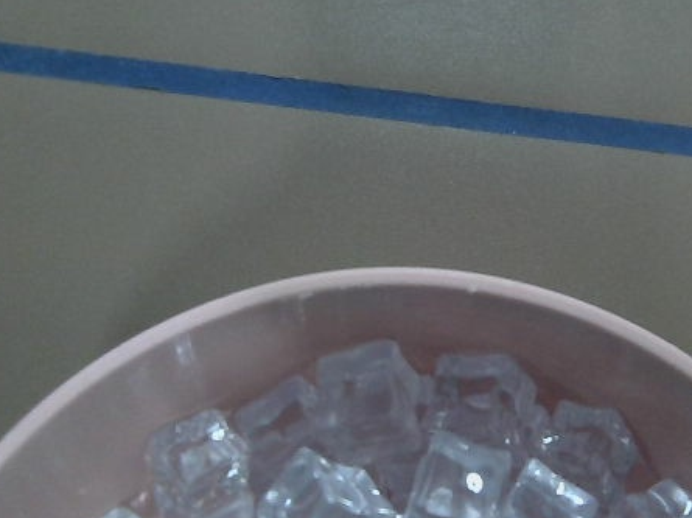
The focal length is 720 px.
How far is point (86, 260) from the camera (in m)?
0.23
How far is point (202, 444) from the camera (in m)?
0.18
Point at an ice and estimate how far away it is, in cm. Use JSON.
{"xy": [461, 481], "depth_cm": 17.6}
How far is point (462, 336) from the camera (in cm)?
17.3
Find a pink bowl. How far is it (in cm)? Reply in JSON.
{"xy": [66, 462], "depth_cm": 15.2}
